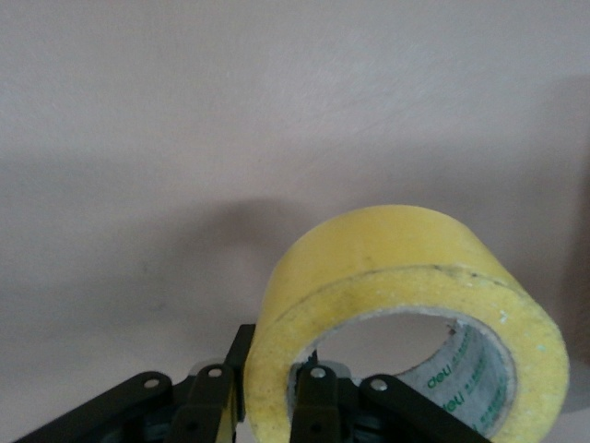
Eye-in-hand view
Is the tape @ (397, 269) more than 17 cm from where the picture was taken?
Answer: no
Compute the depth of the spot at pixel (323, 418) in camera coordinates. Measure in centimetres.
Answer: 8.9 cm
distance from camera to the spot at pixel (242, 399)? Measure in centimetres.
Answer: 12.6 cm
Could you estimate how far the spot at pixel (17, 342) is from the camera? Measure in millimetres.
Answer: 234 mm
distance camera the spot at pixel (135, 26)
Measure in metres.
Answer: 0.206 m
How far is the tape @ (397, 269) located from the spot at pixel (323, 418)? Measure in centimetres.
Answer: 4.5 cm
